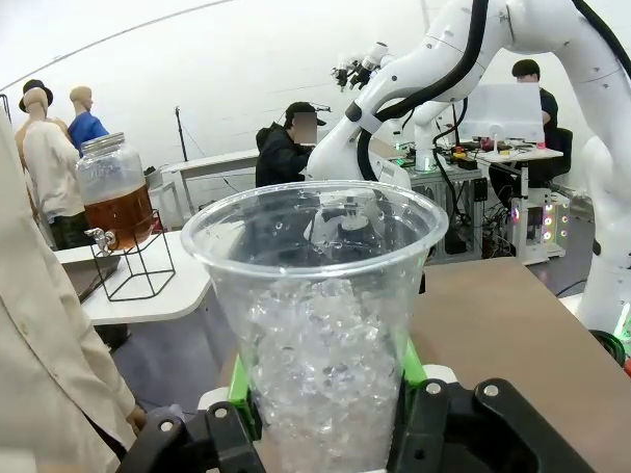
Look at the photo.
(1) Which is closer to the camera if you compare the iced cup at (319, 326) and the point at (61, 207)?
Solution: iced cup at (319, 326)
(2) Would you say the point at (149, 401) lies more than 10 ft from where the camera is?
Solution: nope
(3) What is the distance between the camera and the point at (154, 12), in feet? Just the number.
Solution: 11
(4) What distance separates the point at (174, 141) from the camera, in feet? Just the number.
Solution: 12
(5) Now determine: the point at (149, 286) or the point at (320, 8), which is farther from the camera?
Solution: point at (320, 8)
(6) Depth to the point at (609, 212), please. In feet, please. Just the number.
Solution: 2
